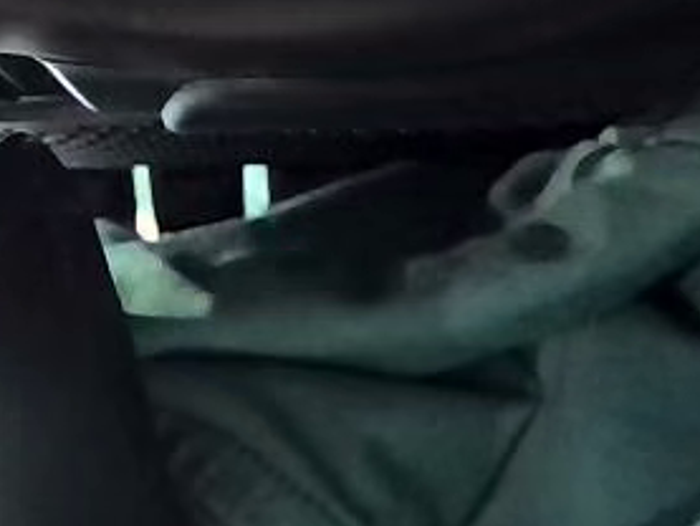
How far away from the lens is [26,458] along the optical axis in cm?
6.1

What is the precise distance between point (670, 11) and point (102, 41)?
0.046 metres

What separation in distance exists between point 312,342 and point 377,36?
0.042m

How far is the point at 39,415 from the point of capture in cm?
6.3

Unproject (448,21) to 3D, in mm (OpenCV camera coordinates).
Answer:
(7, -18, 61)

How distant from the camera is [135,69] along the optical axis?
6.2cm

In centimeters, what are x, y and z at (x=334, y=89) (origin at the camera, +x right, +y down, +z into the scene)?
(-0.2, -1.6, 7.2)

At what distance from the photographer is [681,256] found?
9.2 centimetres

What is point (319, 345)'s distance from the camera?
93mm

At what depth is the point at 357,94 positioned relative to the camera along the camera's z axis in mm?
74

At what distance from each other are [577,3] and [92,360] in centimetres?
5.1

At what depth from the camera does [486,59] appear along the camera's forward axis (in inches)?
2.71

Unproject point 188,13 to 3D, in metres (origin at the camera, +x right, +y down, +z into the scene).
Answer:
(-0.012, -0.018, 0.054)

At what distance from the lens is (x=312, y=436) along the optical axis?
0.091 metres

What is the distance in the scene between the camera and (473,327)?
93 millimetres
